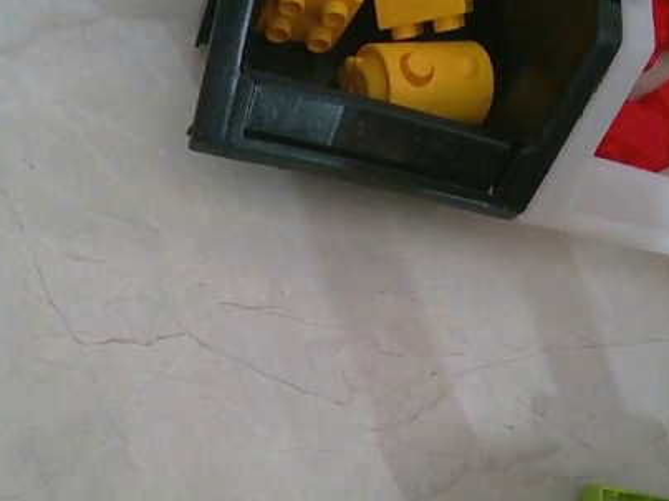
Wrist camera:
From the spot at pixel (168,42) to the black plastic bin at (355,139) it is 3.2 inches.
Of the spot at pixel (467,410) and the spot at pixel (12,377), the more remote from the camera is the spot at pixel (467,410).
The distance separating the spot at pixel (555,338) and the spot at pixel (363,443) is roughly 3.7 inches.
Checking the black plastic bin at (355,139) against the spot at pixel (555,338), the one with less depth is the black plastic bin at (355,139).
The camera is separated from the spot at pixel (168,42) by 9.4 inches.
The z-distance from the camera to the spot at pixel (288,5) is 9.2 inches.
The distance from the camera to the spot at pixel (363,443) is 8.8 inches.
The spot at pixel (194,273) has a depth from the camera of 8.6 inches.
